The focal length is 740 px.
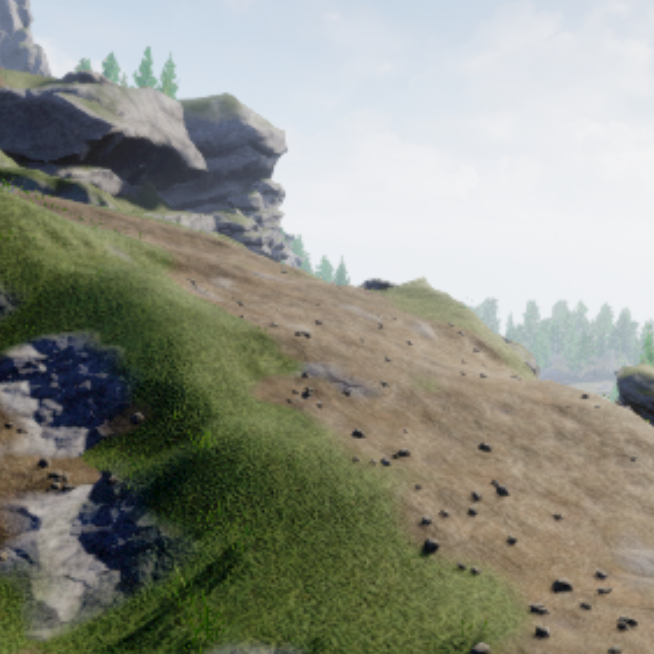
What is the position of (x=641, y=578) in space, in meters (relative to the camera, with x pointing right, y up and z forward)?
(5.67, -4.43, 13.22)

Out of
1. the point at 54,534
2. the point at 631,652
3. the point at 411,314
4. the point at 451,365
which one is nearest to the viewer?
the point at 631,652

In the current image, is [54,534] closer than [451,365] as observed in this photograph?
Yes

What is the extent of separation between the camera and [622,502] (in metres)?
16.2

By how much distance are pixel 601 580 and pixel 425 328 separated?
1579cm

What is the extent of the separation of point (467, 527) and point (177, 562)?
522 cm

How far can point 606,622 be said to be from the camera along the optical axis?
1168 centimetres

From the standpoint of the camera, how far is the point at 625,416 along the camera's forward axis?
65.7ft

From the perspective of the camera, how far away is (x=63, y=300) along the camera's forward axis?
24.4 m

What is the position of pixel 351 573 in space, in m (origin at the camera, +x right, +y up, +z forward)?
(0.53, -4.04, 13.14)

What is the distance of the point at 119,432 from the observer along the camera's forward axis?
18.5 meters

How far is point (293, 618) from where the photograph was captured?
12.3 meters

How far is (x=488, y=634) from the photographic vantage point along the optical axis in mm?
11516

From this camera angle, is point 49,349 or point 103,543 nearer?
point 103,543

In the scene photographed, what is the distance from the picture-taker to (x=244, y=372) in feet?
67.8

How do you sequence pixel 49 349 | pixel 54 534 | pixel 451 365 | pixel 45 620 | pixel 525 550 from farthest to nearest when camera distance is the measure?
pixel 451 365
pixel 49 349
pixel 54 534
pixel 525 550
pixel 45 620

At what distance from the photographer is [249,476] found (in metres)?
15.7

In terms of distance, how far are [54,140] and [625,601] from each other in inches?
2509

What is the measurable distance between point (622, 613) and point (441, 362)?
12558 mm

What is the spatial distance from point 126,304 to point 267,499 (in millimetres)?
10667

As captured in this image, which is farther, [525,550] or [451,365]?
[451,365]

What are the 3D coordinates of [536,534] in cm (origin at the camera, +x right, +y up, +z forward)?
(417, -397, 1461)

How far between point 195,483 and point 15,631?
3.89 metres
